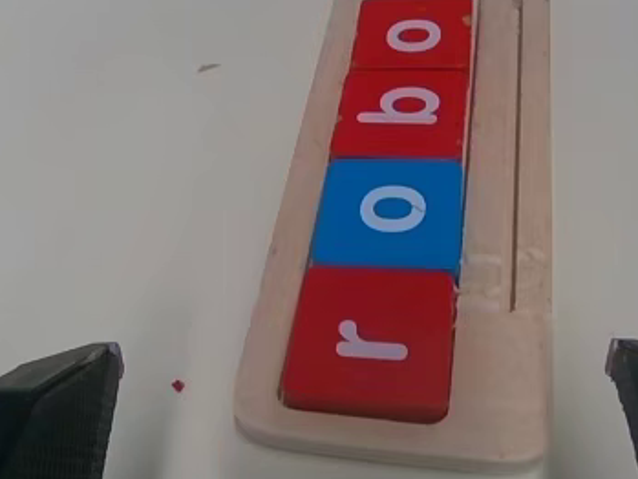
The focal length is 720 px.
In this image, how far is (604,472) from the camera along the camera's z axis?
0.387 feet

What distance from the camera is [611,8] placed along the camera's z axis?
0.195 meters

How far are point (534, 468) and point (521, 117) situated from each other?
0.082 m

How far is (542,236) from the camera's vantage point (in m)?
0.144

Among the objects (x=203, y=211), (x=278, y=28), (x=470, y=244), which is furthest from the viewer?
(x=278, y=28)

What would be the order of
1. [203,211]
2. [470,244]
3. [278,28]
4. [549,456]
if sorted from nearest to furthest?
[549,456] → [470,244] → [203,211] → [278,28]

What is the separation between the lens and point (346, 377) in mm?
124

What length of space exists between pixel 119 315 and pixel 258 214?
0.125 feet

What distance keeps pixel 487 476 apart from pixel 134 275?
0.085 m

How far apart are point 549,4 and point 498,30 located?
0.66 inches

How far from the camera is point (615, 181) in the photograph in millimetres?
158

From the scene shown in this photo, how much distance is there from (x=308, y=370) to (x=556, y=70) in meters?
0.105

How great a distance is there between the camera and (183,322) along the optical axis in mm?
148

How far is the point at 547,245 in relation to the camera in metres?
0.143

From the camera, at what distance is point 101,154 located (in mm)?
184

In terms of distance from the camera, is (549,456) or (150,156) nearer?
(549,456)

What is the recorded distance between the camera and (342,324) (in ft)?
0.429

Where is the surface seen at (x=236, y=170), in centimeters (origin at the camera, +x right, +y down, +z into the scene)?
(-2.0, -1.6, 17.4)

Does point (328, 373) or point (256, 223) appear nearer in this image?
point (328, 373)

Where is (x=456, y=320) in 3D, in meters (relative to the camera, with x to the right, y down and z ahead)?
(0.025, 0.015, 0.132)

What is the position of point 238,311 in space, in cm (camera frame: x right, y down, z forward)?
(-1.7, 1.5, 14.8)

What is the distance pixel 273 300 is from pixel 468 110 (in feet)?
0.217

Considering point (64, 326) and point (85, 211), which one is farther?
point (85, 211)
